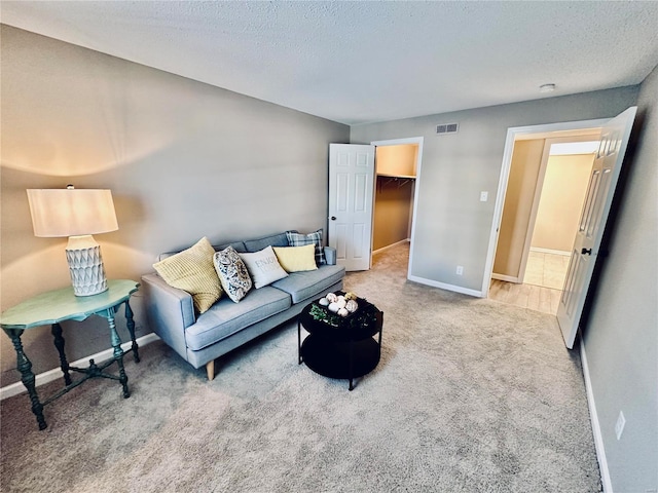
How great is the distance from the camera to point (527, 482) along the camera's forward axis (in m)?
1.37

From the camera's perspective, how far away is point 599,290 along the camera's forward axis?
2.36 metres

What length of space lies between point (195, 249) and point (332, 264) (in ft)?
5.39

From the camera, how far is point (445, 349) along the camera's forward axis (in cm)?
246

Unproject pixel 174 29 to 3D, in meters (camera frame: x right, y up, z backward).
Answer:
(-0.98, 1.38, -1.70)

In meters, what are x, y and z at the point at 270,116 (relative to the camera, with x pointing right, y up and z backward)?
(-0.71, 1.58, -3.24)

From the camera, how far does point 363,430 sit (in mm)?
1643

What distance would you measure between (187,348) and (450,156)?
3.69 meters

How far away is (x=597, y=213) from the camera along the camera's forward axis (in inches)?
91.3

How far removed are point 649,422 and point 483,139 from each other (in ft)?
10.1

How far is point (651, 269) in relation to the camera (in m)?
1.44

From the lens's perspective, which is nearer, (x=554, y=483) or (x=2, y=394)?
(x=554, y=483)

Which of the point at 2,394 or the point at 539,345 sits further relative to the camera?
the point at 539,345

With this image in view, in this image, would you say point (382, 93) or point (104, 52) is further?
point (382, 93)

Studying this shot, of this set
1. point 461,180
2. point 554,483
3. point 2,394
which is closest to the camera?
point 554,483

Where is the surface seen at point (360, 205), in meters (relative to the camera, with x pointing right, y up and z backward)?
(0.52, 0.68, -4.44)

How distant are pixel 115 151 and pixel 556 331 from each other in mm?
4469

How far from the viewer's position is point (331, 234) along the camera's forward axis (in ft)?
14.5

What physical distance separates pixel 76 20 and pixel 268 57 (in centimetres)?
116

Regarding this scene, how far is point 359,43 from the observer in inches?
71.5

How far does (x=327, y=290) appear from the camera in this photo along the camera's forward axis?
3104 mm

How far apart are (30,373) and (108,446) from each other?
621 mm

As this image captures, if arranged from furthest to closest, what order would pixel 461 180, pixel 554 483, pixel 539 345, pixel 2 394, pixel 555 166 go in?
1. pixel 555 166
2. pixel 461 180
3. pixel 539 345
4. pixel 2 394
5. pixel 554 483
